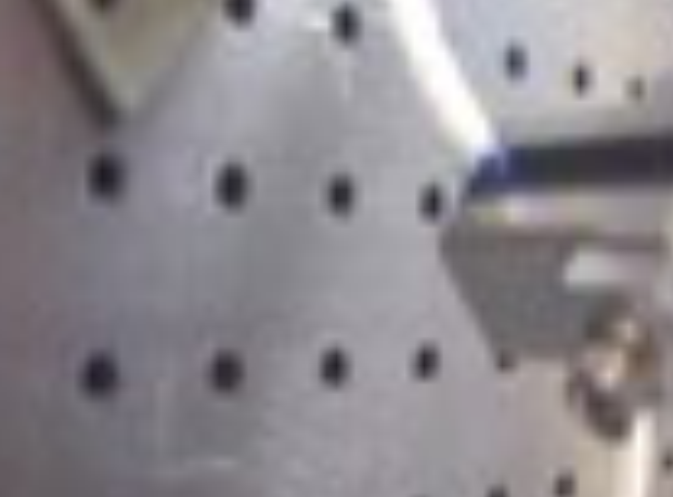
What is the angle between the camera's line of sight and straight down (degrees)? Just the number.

40

